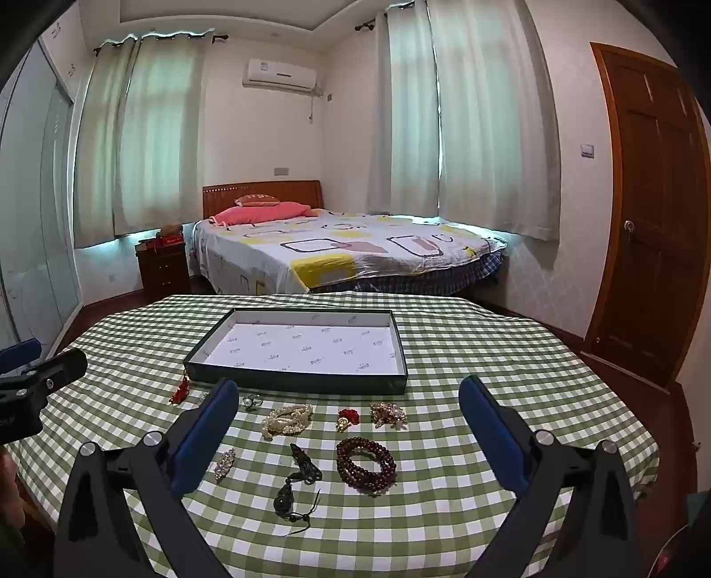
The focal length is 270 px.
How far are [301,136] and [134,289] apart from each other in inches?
96.13

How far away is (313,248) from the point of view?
37.54 inches

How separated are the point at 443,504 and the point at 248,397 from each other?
0.26 metres

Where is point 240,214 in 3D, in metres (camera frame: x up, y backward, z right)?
(0.772, -2.110, -0.906)

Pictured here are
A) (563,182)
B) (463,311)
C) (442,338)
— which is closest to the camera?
(442,338)

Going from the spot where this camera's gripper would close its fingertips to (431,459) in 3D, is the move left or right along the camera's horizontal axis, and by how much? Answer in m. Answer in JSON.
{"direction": "right", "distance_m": 0.090}

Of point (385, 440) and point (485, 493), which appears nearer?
point (485, 493)

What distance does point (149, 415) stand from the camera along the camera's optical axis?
281 mm

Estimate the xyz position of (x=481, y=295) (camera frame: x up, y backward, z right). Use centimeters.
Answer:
(7.2, -176.7, 96.2)

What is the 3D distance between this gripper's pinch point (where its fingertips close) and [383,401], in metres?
0.23

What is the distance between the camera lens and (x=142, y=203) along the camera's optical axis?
1.82 m

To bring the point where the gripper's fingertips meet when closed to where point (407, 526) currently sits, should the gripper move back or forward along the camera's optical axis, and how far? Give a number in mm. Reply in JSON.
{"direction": "forward", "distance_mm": 44}

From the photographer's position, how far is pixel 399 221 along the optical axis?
6.474 feet

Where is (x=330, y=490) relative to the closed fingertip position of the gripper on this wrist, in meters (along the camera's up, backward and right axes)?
(-0.141, -0.089, -0.017)

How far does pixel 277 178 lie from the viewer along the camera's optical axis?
2.69m

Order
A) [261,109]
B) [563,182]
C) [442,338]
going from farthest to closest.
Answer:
[261,109]
[563,182]
[442,338]

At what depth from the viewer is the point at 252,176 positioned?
8.272ft

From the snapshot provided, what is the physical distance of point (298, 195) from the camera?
9.363ft

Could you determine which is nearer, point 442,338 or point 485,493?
point 485,493

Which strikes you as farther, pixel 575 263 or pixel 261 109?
pixel 261 109

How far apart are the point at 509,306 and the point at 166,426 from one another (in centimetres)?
190.5

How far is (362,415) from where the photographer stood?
0.32m

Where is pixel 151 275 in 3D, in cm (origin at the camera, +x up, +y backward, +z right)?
(25.2, -184.6, -163.5)

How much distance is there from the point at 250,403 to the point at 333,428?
0.11 metres

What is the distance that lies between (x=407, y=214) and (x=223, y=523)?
7.015ft

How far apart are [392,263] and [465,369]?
62.6 centimetres

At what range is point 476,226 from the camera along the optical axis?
1597mm
